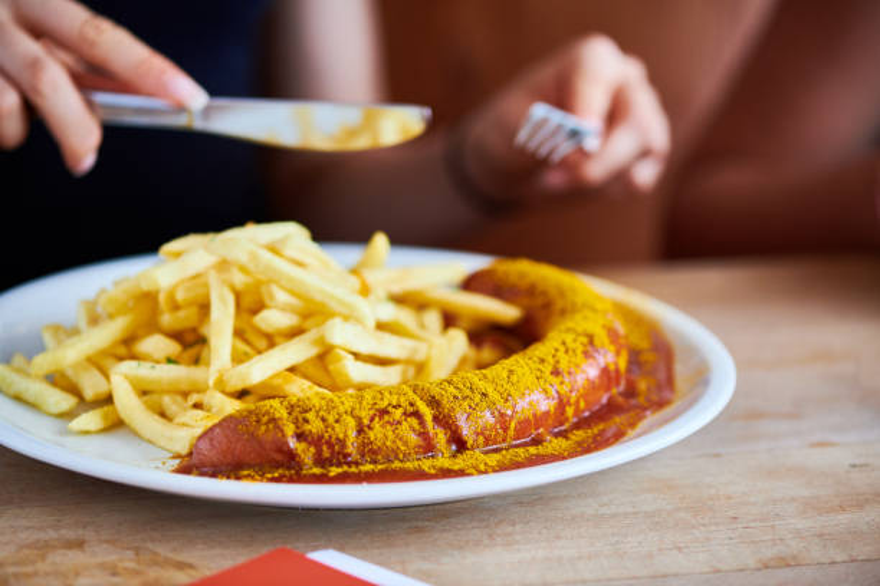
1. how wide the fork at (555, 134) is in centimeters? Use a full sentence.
The true width of the fork at (555, 134) is 2.7 centimeters.
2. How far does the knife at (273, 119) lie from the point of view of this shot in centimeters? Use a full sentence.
Relative to the camera, the knife at (273, 119) sits at a depth of 49.0 centimeters.
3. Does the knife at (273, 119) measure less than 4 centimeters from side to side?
Yes
